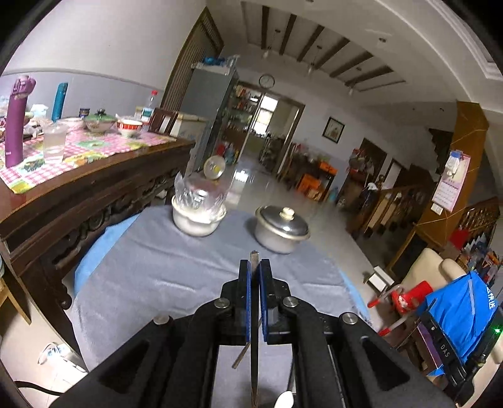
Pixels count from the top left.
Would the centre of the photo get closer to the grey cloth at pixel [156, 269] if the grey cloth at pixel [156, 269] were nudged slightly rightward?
yes
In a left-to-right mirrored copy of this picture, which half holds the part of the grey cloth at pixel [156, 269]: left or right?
right
